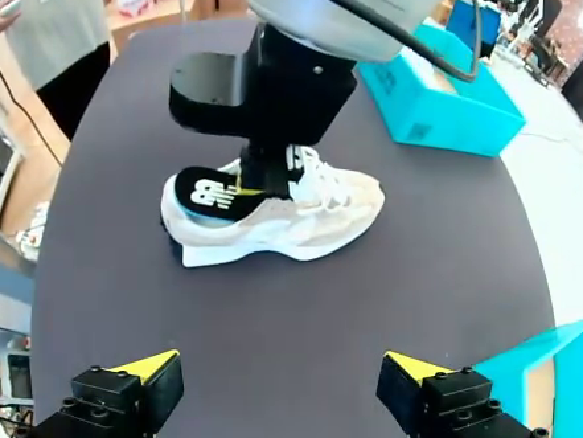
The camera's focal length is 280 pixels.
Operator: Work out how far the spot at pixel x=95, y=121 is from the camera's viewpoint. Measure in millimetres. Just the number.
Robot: 466
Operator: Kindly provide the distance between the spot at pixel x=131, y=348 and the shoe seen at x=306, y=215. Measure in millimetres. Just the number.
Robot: 280
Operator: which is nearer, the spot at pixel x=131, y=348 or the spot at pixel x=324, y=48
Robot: spot at pixel x=324, y=48
